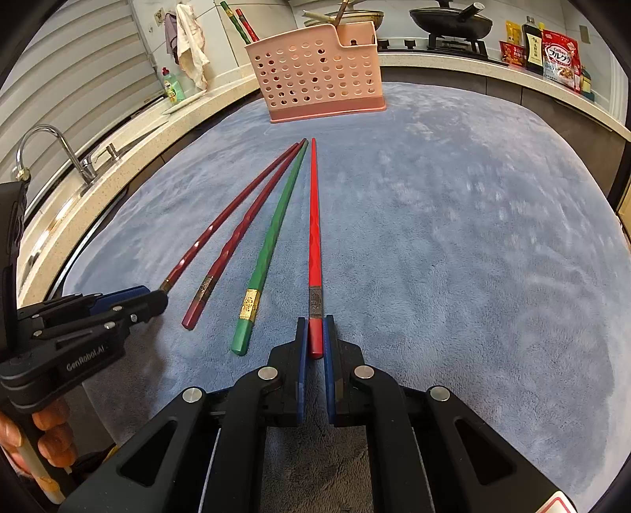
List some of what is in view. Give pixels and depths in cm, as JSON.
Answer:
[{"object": "perforated pink holder", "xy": [319, 75], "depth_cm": 26.3}, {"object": "bright red chopstick", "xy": [314, 236], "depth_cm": 16.3}]

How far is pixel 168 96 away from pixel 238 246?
3.594 feet

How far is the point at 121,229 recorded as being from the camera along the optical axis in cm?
26.0

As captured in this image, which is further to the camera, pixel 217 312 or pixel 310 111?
pixel 310 111

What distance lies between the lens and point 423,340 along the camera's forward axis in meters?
0.11

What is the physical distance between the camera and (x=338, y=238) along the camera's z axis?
161mm

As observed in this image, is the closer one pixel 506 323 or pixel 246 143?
pixel 506 323

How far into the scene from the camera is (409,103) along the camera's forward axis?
0.30m

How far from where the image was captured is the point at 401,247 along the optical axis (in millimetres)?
145

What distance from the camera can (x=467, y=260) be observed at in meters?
0.13

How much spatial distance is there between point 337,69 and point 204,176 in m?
0.23

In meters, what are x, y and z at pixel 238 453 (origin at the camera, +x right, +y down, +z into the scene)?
(-0.018, 0.043, 0.042)

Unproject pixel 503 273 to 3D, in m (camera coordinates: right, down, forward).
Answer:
(0.112, 0.005, 0.116)

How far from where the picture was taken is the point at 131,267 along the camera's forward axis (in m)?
0.20

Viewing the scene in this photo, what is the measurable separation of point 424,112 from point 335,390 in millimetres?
358

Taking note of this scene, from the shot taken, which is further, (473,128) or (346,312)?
(473,128)

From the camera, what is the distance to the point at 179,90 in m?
0.74

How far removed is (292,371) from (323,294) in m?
0.06
